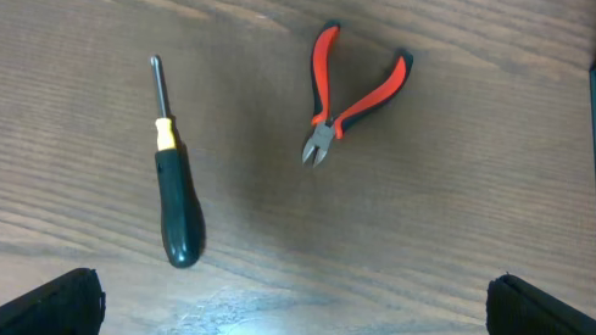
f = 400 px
What distance is point (547, 161) from the camera at? Measure in centimetres. Tell me briefly.

The depth of point (547, 161) is 28.1 cm.

Point (394, 146) and point (11, 232): distance? Measure in centimetres. Tell me briefly.

distance from point (394, 146) to point (11, 232) is roughly 26.8 cm

Need depth of point (224, 24) from the camera. Measure in centimetres. Tell me briefly.

The distance from the camera to point (224, 24) is 29.7 cm.

Give the depth of point (394, 146) relative to the camera. Measure in centimetres. Tell me briefly.

The estimated depth of point (394, 146) from the camera is 28.1 cm.

How far is point (350, 29) from where the picture was taken? Measure in centimetres. Tell me briefly.

In camera coordinates, point (350, 29) has a depth of 29.8 cm.

